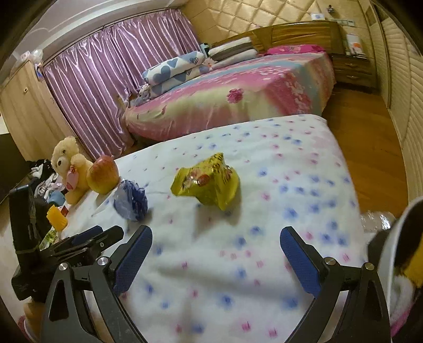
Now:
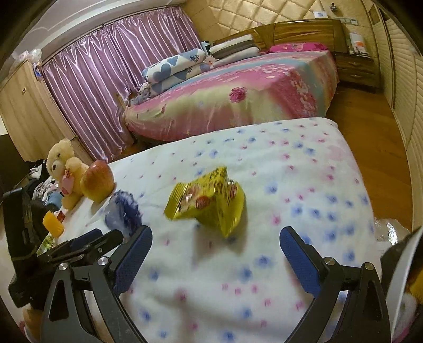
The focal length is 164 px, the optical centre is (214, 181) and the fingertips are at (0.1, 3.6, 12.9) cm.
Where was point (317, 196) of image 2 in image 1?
[302, 177]
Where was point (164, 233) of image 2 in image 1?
[168, 213]
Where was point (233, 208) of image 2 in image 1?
[228, 188]
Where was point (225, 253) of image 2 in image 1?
[222, 225]
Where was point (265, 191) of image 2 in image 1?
[257, 175]
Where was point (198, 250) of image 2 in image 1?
[199, 226]
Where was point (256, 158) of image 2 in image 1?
[250, 149]
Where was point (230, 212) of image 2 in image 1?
[226, 190]
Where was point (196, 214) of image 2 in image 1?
[197, 192]
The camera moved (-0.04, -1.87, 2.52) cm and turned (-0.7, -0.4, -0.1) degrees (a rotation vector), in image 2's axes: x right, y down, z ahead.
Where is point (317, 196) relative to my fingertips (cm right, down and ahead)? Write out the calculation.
Match in image 1: (302, 177)
Lens distortion: too large to triangulate
Depth by eye ≈ 12.0 cm
Right of the camera ≈ 8.9 cm
Down from the camera ≈ 1.3 cm
From the fingertips = (right, down, depth) − fingertips = (8.9, 1.3, 12.0) − (0.1, 3.6, 12.9) = (8.8, -2.3, -0.9) cm
Would closing now pinch that exact spot? no
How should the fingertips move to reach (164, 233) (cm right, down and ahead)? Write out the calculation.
Match in image 1: (168, 213)
Lens distortion: too large to triangulate
Depth by eye ≈ 16.0 cm
Right of the camera ≈ -5.2 cm
Down from the camera ≈ 5.4 cm
From the fingertips = (right, down, depth) − fingertips = (-5.2, 5.4, 16.0) − (0.1, 3.6, 12.9) = (-5.3, 1.8, 3.1) cm
Would closing now pinch that exact spot? no
